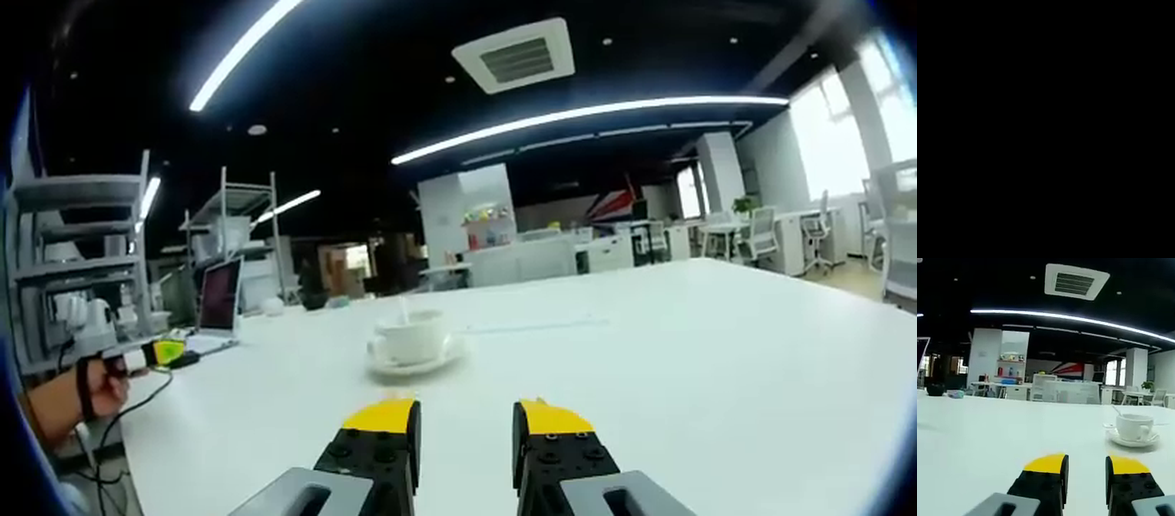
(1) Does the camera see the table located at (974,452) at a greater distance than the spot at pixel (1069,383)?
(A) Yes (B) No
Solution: B
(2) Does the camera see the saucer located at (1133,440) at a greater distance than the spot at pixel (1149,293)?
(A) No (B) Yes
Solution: A
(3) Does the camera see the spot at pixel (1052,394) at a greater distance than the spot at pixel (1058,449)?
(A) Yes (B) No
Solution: A
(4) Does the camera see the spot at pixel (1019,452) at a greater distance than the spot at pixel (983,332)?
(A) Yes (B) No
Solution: B
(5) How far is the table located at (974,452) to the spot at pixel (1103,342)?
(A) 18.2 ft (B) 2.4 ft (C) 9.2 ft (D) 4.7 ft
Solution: A
